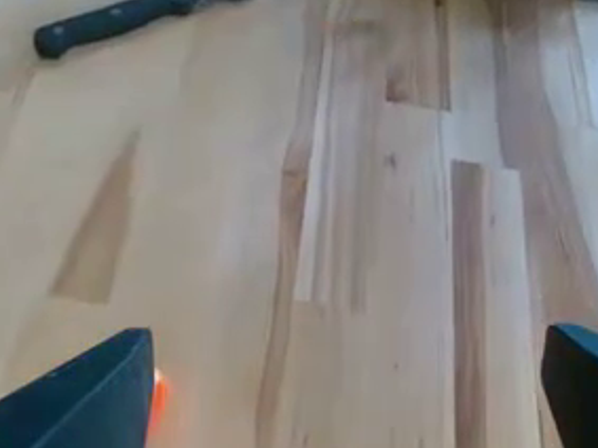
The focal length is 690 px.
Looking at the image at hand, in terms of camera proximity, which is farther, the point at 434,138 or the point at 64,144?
the point at 434,138

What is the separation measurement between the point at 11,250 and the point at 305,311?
159mm

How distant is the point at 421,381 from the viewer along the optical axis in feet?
1.154

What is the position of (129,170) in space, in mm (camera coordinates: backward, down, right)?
(-398, -31, -98)

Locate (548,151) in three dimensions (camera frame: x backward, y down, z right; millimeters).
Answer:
(-447, -47, 163)

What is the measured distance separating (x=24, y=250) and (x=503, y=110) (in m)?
0.313

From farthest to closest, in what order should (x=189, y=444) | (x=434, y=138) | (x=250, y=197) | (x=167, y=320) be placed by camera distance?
1. (x=434, y=138)
2. (x=250, y=197)
3. (x=167, y=320)
4. (x=189, y=444)

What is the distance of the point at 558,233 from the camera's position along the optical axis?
413mm

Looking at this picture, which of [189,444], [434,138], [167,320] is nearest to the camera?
[189,444]

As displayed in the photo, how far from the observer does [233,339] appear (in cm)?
35.1

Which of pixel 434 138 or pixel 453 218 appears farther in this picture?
pixel 434 138

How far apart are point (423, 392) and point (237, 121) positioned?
19.7 centimetres

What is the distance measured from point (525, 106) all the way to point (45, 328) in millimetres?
334

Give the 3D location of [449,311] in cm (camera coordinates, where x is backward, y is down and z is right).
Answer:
(-37.6, 4.8, 8.2)

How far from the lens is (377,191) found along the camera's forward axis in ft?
1.354

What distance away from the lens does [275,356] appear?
13.73 inches

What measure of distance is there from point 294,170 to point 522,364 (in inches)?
6.67

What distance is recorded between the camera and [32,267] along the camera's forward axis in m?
0.358

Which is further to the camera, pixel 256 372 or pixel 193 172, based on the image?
pixel 193 172

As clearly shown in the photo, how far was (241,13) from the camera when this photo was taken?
1.574 ft

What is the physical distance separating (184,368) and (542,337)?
0.193 meters

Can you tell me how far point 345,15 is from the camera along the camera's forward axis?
1.613ft

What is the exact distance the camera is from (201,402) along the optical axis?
0.331 metres
